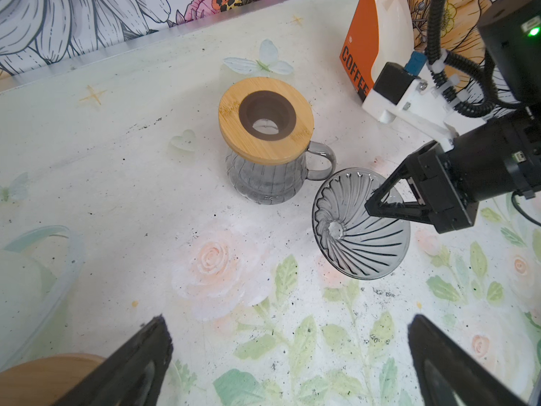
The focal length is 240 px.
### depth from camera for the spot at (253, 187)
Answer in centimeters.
about 30.7 cm

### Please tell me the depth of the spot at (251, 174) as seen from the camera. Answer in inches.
about 11.5 in

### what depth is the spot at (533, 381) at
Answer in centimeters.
about 31.2 cm

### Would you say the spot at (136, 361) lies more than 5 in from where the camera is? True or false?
false

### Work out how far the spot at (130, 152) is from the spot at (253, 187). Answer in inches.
about 6.6 in

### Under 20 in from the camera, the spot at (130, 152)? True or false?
true

